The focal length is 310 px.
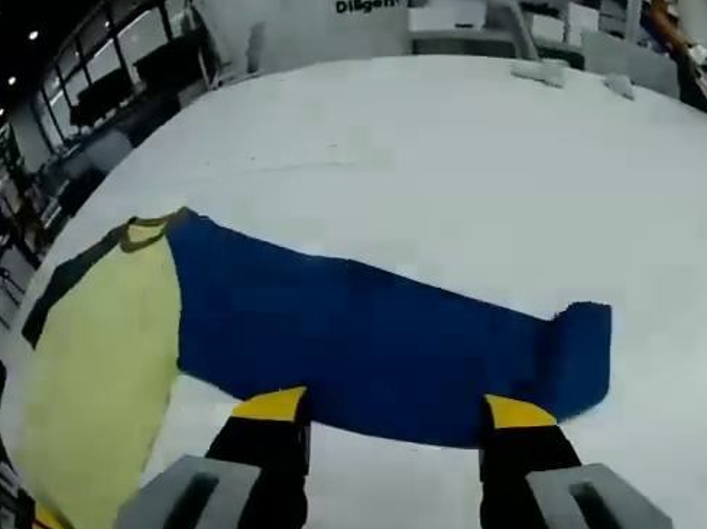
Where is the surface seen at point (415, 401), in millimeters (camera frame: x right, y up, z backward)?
(35, -80, -163)

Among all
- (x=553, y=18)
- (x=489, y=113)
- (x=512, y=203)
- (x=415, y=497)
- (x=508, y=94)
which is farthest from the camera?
(x=553, y=18)

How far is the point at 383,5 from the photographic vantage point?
1.71 meters

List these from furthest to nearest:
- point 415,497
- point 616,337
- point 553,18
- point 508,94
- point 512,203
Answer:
point 553,18
point 508,94
point 512,203
point 616,337
point 415,497

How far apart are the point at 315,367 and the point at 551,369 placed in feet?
0.48

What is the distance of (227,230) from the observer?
0.30 metres

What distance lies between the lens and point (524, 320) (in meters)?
0.18

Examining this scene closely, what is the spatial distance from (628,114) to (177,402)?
31.91 inches

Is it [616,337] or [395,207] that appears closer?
[616,337]

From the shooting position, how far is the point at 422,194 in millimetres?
283

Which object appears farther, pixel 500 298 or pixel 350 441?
pixel 500 298

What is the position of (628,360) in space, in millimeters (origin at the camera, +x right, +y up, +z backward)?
(183, -69, -137)

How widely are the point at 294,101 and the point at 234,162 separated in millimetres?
235

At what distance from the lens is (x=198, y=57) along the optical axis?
72.74 inches

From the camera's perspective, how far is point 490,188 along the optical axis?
0.891ft

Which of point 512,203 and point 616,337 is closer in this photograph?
point 616,337

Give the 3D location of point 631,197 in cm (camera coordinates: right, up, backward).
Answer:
(30.5, 7.4, -22.8)

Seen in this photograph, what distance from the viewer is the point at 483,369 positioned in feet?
0.54

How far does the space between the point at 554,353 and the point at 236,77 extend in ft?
8.67

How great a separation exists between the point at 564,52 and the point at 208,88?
107.26 inches

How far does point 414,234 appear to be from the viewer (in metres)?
0.25

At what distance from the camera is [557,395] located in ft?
0.44

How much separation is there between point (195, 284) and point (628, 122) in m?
0.71
